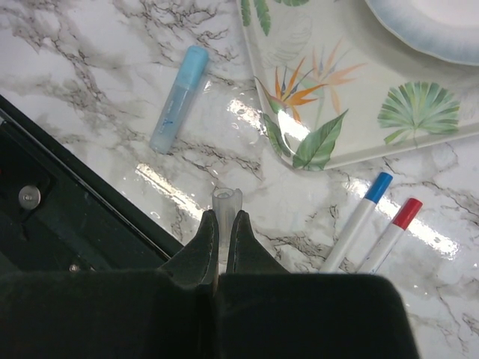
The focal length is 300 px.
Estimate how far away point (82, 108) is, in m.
0.346
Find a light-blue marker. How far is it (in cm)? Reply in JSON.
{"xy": [178, 99], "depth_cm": 30.9}
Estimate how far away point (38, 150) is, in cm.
35.4
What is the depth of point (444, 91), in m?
0.272
